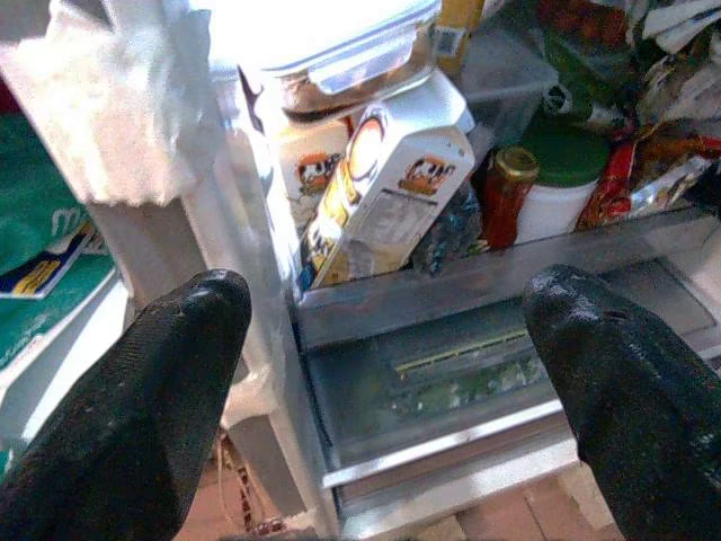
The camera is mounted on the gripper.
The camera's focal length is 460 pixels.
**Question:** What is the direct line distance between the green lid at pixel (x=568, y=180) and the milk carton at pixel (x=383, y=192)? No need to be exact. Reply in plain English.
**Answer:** roughly 7in

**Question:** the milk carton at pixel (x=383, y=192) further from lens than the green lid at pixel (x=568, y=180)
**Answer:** No

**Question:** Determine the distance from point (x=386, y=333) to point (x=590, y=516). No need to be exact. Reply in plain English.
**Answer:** Somewhere around 20in.

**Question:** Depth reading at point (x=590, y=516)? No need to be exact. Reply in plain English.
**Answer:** Around 28in.

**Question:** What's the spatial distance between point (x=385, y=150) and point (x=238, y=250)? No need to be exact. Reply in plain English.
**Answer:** Approximately 8in.

